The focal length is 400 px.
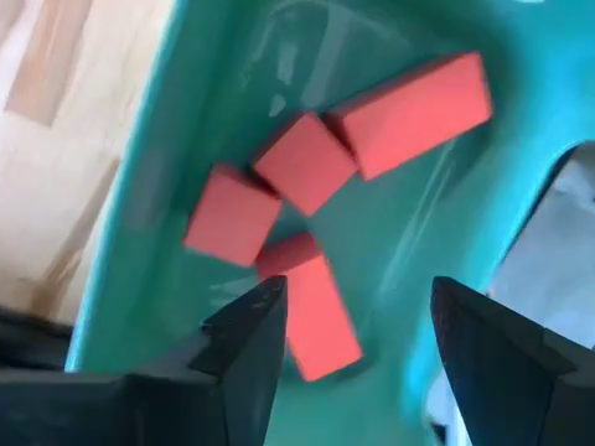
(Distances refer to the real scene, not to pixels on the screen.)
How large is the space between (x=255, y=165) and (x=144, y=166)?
0.172 ft

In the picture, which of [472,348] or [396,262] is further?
[396,262]

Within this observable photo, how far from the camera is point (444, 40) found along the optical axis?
172 mm

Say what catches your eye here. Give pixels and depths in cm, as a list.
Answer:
- teal-green tray [550,113]: 15.5 cm

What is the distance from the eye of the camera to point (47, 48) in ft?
0.532

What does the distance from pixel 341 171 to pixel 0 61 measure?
5.36 inches

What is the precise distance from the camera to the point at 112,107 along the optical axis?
17.3cm

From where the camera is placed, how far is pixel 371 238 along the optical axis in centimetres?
20.5

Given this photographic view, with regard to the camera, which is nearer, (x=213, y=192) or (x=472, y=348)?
(x=472, y=348)

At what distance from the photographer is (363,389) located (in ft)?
0.715

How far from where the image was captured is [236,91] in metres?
0.173

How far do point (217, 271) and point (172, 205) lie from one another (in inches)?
1.54

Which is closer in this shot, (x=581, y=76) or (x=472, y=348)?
(x=472, y=348)

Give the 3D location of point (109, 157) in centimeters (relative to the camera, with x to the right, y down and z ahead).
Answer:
(-8.0, -2.8, 17.9)

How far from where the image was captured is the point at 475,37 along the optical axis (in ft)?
0.529

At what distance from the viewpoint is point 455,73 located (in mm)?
155

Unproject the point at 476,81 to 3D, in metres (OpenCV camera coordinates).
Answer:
(0.073, -0.058, 0.157)

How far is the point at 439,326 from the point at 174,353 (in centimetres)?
6.4
